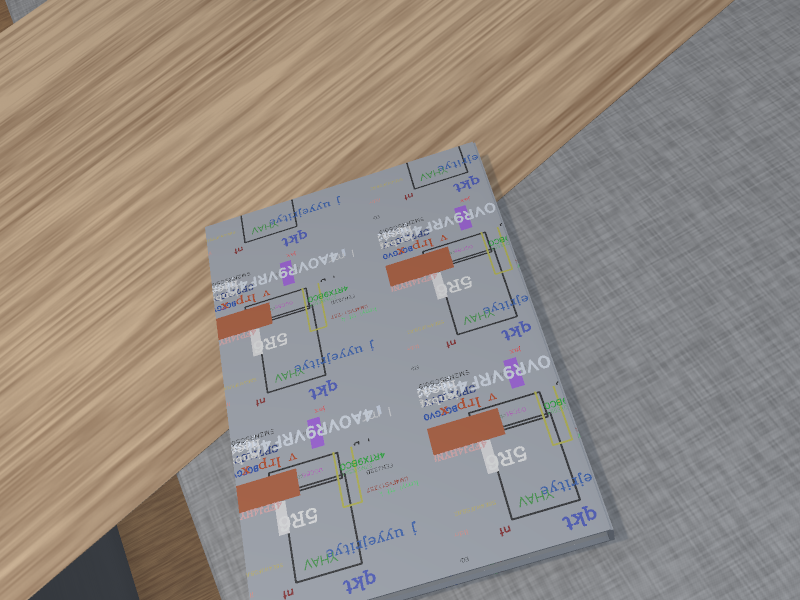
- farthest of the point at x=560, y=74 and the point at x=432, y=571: the point at x=560, y=74
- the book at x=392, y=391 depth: 16 in
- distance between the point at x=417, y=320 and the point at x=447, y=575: 4 in
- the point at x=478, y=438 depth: 15 in
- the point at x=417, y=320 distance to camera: 17 in
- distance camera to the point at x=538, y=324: 16 in
